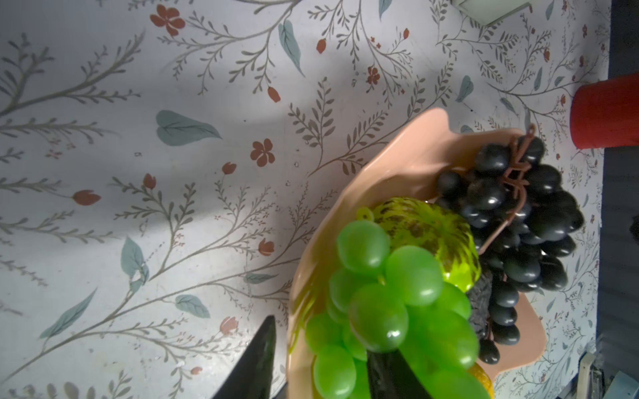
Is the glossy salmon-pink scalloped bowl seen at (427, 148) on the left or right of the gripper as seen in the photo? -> Right.
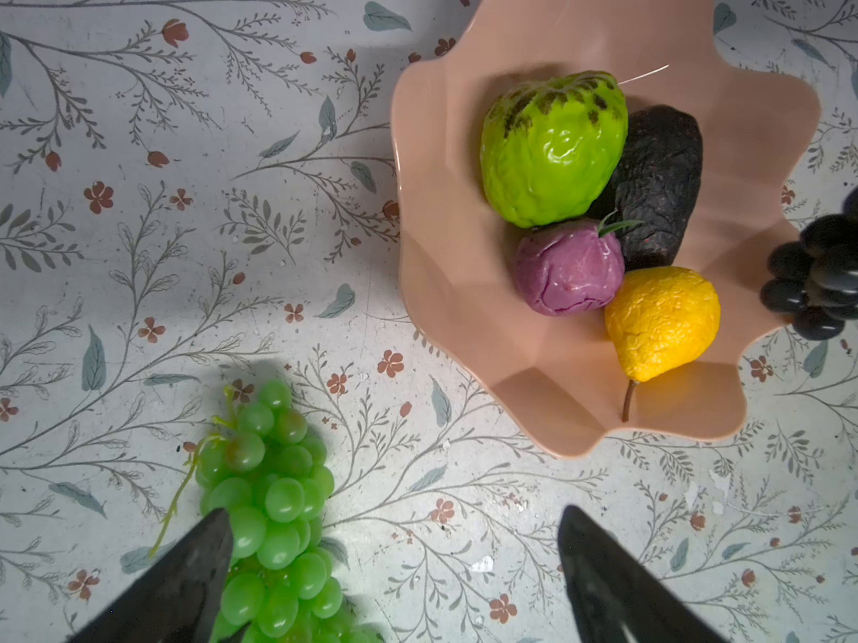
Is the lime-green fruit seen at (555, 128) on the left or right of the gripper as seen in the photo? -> Right.
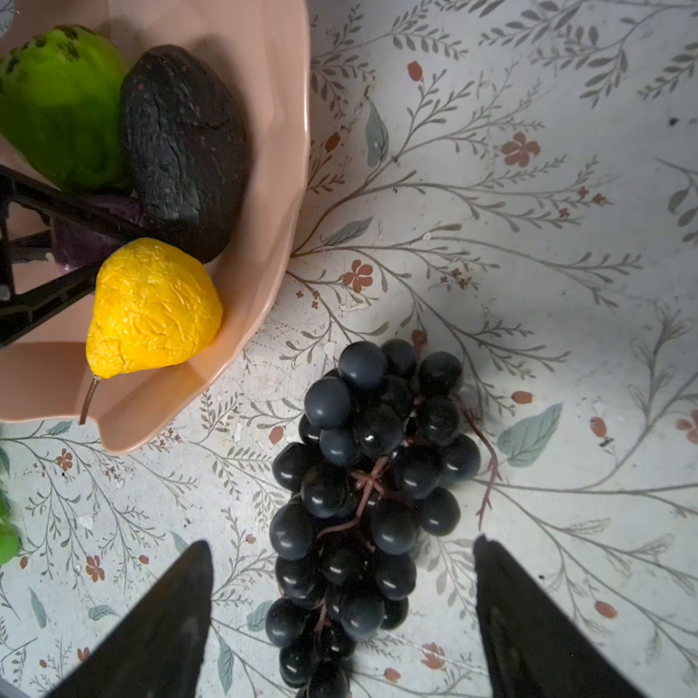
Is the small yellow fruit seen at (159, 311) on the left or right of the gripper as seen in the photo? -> Left.
